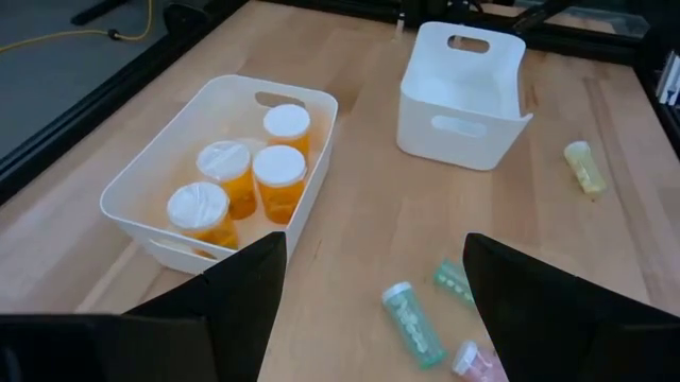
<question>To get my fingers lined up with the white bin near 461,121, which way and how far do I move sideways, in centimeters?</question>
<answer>right: 11.8 cm</answer>
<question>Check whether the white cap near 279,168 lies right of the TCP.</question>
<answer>no</answer>
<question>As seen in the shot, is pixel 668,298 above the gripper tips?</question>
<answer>no</answer>
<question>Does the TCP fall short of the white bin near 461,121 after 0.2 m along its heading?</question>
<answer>yes</answer>
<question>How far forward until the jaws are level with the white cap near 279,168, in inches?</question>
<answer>7.4 in</answer>
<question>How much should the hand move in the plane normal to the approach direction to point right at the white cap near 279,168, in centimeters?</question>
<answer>left: 6.5 cm; down: 2.4 cm</answer>
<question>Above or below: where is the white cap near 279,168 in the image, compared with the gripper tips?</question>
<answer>above</answer>
